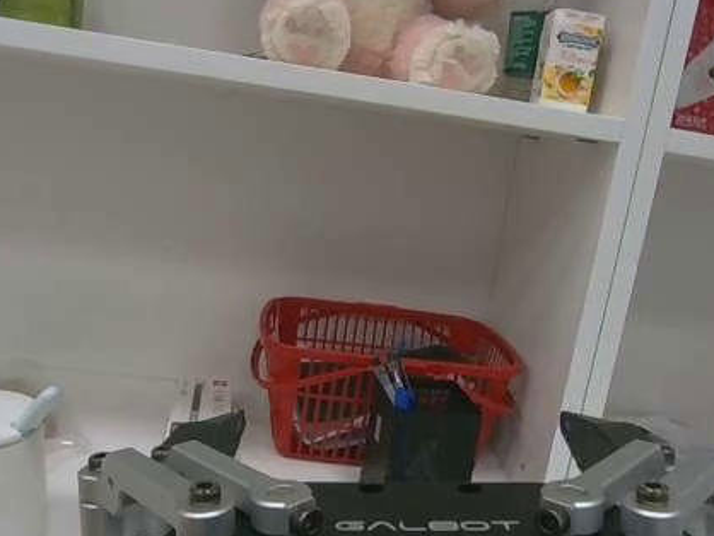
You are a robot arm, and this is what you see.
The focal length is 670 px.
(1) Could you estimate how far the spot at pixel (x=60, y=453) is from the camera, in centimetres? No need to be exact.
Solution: 57 centimetres
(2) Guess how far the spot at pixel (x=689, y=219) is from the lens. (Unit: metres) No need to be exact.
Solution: 0.78 metres
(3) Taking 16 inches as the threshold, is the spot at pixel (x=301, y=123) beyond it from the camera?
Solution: yep
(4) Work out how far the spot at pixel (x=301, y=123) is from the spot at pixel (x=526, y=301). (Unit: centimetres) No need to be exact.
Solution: 30 centimetres
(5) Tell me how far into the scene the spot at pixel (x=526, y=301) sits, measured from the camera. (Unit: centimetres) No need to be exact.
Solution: 66 centimetres
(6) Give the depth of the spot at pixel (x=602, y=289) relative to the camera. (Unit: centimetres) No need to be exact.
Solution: 53 centimetres
